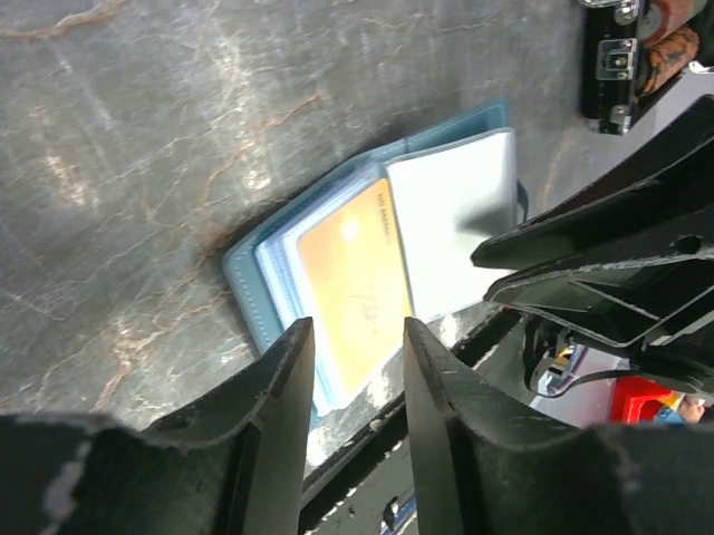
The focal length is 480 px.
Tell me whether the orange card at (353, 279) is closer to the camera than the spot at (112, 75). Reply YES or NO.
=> NO.
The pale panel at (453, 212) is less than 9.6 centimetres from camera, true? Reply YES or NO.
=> NO.
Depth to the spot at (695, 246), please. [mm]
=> 186 millimetres.
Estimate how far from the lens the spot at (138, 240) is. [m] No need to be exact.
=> 0.15 metres.
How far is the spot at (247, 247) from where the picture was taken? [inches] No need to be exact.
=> 7 inches.
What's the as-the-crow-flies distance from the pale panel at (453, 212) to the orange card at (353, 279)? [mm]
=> 62 millimetres.
